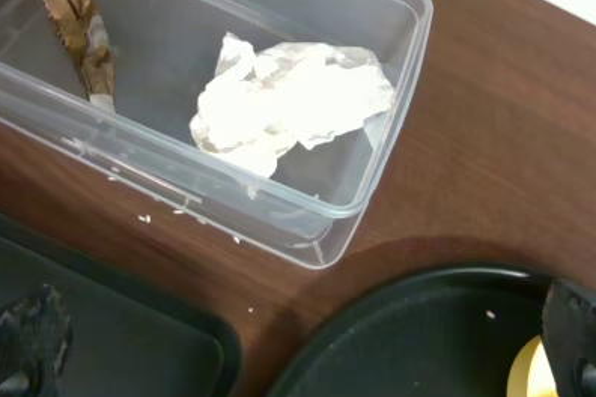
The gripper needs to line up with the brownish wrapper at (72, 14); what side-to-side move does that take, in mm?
Left: 189 mm
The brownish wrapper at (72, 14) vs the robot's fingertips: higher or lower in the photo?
Higher
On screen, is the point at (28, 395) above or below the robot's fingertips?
Below
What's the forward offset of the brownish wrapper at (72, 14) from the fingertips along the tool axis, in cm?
Around 31.9 cm
